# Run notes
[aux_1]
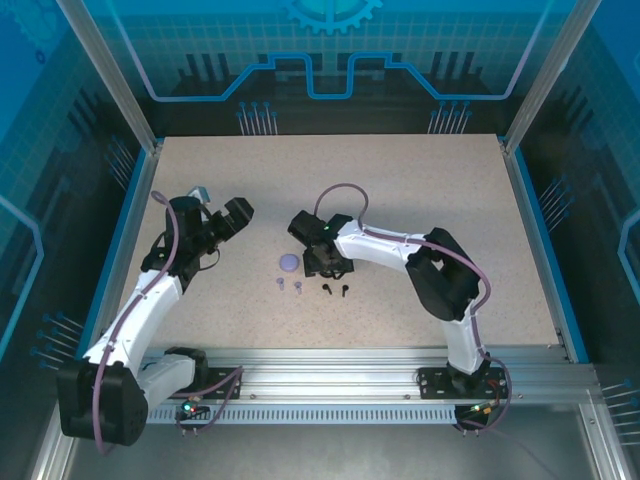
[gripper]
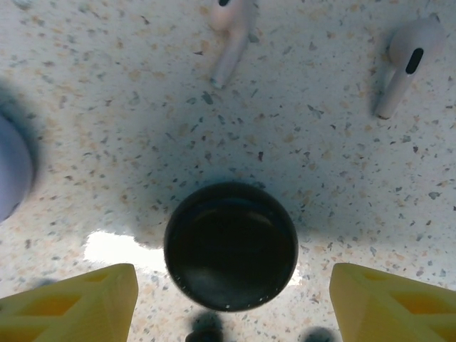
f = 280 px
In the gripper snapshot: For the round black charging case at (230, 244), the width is 4.9 cm.
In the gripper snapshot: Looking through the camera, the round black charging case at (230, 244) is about 9.9 cm away.
